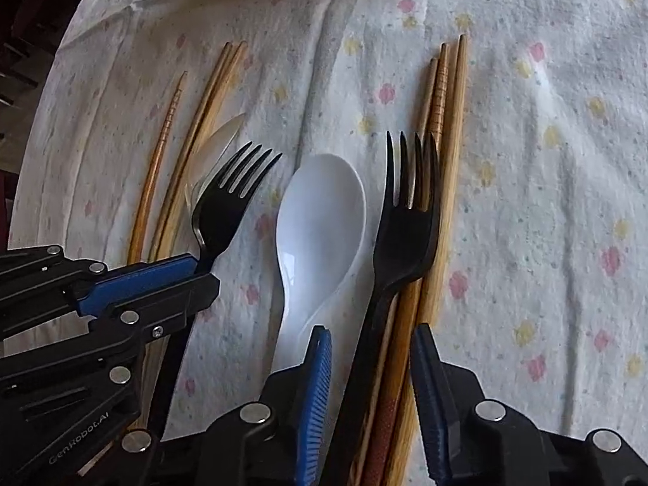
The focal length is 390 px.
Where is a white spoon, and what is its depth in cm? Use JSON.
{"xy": [320, 220], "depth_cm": 15.6}
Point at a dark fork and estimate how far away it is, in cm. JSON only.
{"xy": [222, 206], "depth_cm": 16.3}
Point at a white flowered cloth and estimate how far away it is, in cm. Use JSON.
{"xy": [640, 265], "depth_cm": 12.1}
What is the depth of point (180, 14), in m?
0.20
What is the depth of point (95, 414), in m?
0.08
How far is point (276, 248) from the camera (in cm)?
15.5
